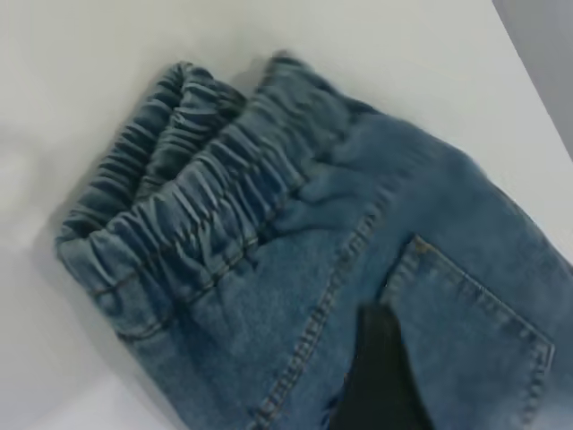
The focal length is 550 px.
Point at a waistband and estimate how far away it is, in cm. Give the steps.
Pixel: (203, 166)
Endpoints: (130, 122), (257, 229)
Size in the image = sqrt((257 - 130)^2 + (229 - 122)^2) = 166 px
Real size ≈ 6.8 cm
Distance = focal length * real size / size in the image = 550 * 6.8 / 166 = 22.5 cm
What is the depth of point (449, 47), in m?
0.369
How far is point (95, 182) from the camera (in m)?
0.210
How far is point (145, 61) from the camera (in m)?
0.233
